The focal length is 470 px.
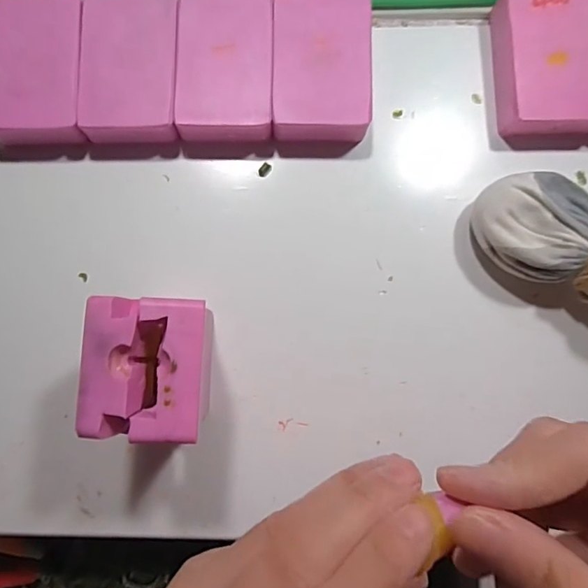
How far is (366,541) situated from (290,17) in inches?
8.66

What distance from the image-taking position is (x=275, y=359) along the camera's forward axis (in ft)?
0.744

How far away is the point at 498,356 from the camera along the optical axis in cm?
23.3

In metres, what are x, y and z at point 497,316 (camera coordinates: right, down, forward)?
(0.096, 0.010, 0.234)

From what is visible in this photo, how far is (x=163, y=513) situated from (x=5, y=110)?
0.673 ft

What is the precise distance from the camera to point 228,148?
22.9 centimetres

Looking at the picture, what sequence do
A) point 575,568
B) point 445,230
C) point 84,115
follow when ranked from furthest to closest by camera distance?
point 445,230 > point 84,115 > point 575,568

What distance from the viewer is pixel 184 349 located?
15.7 centimetres

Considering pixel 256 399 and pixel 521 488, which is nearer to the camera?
pixel 521 488

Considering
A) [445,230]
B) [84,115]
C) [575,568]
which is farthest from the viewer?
[445,230]

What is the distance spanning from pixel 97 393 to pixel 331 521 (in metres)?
0.084

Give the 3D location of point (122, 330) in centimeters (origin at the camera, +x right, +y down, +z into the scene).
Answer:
(-5.9, 1.2, 15.5)

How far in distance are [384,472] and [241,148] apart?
0.159 meters

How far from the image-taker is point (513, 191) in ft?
0.705

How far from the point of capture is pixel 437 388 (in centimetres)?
22.8

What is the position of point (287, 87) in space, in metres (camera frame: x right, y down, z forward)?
(-0.004, -0.097, 0.218)

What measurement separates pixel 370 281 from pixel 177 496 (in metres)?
0.136

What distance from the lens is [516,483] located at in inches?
5.51

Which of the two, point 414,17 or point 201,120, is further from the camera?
point 414,17

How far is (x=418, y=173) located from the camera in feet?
0.783

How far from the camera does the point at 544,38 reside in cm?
22.8

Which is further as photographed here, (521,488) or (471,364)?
(471,364)

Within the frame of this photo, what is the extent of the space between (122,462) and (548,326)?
21.2cm
